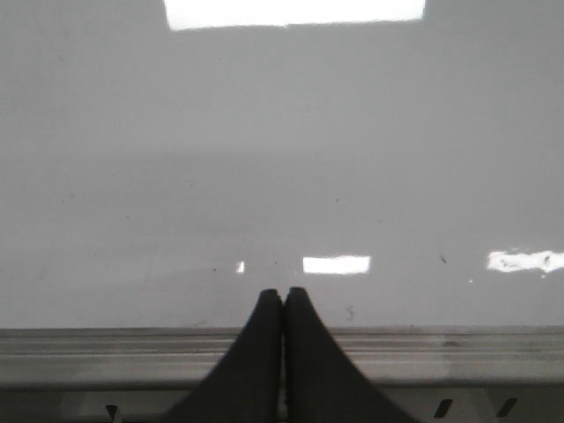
In this photo, of the point at <248, 343> and the point at <450, 360>, the more distant one is the point at <450, 360>.
The photo places the point at <330, 343> at a depth of 8.4cm.
Along the camera's viewing axis, the point at <299, 267> is 15.7cm out.
The 3D distance between the point at <330, 343> and the point at <299, 267> comes to 7.3cm.
Judging by eye, the point at <136, 94> is 16.1cm from the camera.
The Euclidean distance from the point at <248, 343> to the point at <136, 94> measures 11.2cm.
